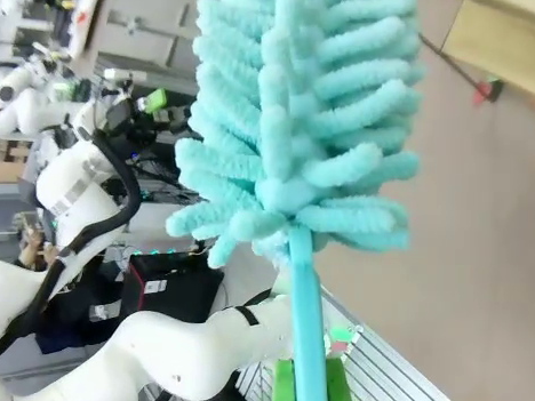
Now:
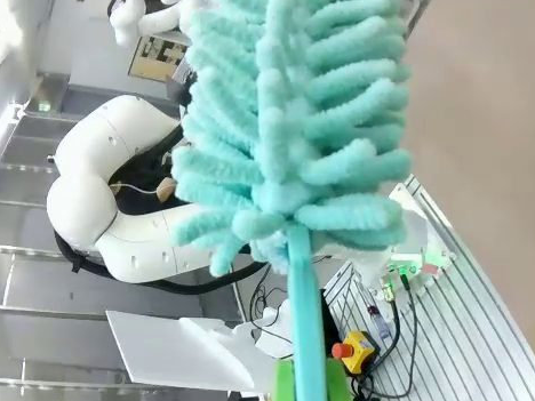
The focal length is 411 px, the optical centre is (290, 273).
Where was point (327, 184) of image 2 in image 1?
moved
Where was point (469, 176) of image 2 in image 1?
[363, 261]
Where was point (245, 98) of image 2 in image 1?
moved
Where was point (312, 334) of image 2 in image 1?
moved
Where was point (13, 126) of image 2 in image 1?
out of view
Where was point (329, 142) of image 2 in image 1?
moved
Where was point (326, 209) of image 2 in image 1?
moved
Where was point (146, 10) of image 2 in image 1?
out of view
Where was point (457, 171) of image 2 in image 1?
[349, 258]
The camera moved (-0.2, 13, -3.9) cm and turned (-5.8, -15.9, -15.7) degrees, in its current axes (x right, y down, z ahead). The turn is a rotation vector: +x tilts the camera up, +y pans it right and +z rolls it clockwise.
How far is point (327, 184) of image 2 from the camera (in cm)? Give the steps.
In image 1: it moved, so can't triangulate
Estimated depth: about 14.3 cm
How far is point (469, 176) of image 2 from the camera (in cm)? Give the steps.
In image 1: (363, 261)
Lens distortion: too large to triangulate
Estimated depth: about 60.0 cm
